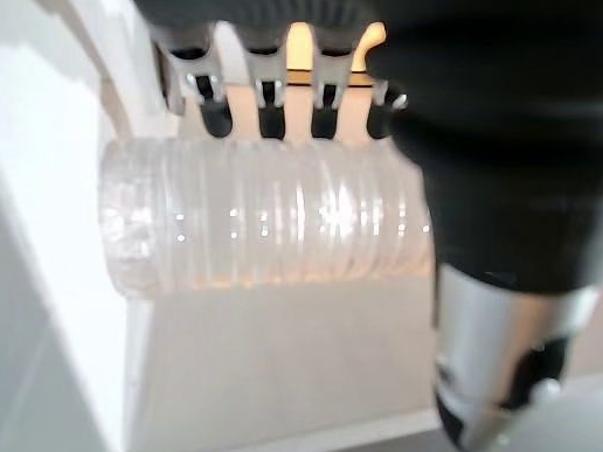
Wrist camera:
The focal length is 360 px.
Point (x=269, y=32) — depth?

about 11.6 centimetres

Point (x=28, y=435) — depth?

about 10.7 centimetres

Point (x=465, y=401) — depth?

about 8.2 centimetres

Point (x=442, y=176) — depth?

about 6.2 centimetres

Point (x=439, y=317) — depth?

about 8.1 centimetres

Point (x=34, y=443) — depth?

about 10.9 centimetres

